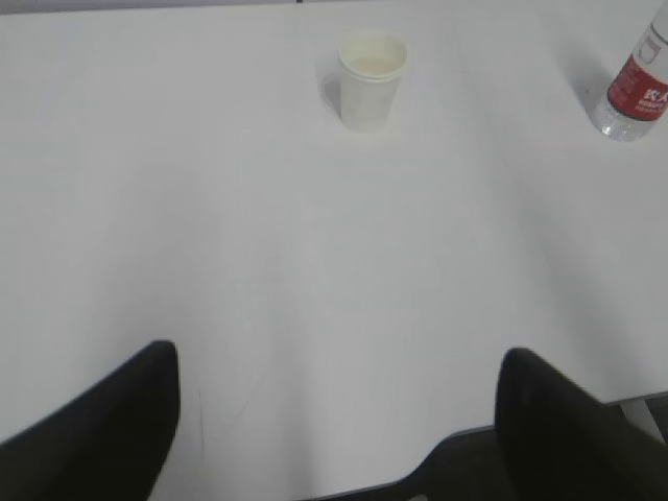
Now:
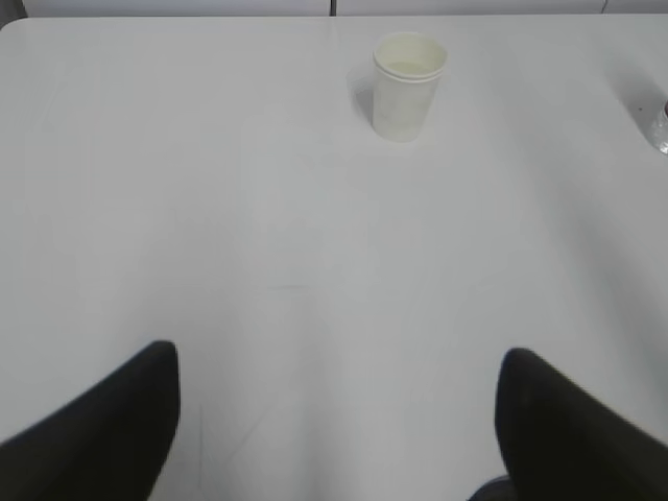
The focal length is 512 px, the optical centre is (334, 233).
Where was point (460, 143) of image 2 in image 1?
[423, 132]
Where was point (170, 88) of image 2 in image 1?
[146, 85]
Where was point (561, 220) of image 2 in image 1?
[512, 204]
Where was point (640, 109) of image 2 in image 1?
[587, 92]
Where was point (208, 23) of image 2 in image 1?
[178, 15]
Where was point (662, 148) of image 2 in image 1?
[604, 130]
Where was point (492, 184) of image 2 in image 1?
[451, 171]
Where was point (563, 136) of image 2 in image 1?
[516, 122]
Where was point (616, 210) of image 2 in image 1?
[561, 192]
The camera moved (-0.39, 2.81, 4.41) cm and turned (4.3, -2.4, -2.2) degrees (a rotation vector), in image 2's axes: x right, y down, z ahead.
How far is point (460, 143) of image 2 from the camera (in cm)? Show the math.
Match in image 1: (423, 132)
Lens distortion: small
With the camera's turn undone = (423, 132) rotated by (-4.3, 2.4, 2.2) degrees = (447, 175)
Parallax in y = 175 - 143 = 32 px
Pixels from centre = 175 - 233 = -58 px
Depth = (focal length * move down - pixels from centre * move ahead) / parallax = (512 * 2.81 - (-58) * 4.41) / 32 = (1438.72 - (-255.78)) / 32 = 1694.5 / 32 = 53.0 cm
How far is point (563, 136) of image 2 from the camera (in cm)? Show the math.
Match in image 1: (516, 122)
Lens distortion: small
With the camera's turn undone = (516, 122) rotated by (-4.3, 2.4, 2.2) degrees = (541, 168)
Parallax in y = 168 - 136 = 32 px
Pixels from centre = 168 - 233 = -65 px
Depth = (focal length * move down - pixels from centre * move ahead) / parallax = (512 * 2.81 - (-65) * 4.41) / 32 = (1438.72 - (-286.65)) / 32 = 1725.37 / 32 = 53.9 cm
